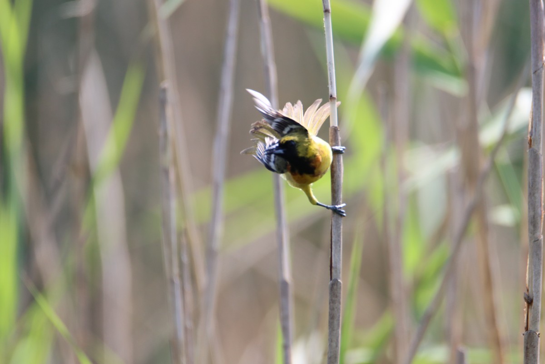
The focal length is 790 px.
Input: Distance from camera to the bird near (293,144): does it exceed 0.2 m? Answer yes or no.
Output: Yes.
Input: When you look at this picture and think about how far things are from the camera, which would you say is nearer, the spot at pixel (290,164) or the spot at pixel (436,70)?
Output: The spot at pixel (290,164).
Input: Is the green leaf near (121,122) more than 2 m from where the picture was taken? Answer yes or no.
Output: No.
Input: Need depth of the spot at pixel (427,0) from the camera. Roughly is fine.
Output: 0.88 m.
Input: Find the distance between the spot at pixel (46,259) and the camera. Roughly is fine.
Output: 1.05 m.
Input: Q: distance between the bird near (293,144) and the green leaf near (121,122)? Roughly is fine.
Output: 0.44 m.
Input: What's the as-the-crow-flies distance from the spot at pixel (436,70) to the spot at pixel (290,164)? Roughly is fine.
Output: 0.40 m.
